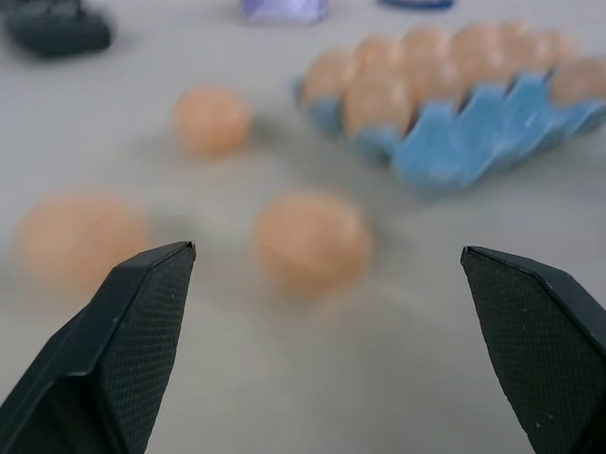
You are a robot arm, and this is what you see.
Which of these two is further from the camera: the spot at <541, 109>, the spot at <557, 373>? spot at <541, 109>
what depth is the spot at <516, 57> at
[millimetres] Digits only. 299
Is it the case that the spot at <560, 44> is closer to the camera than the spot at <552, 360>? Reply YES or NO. NO.
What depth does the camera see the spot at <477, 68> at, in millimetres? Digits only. 267
